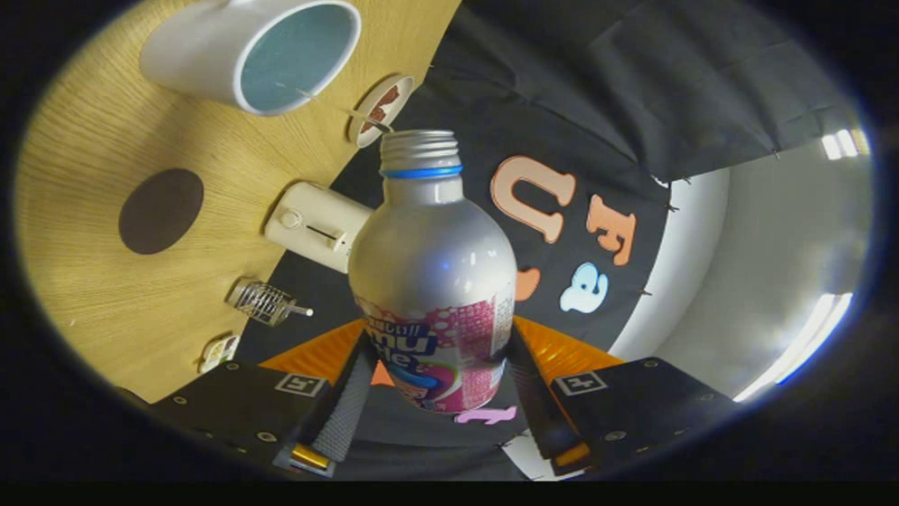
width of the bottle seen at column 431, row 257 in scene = 6.2 cm
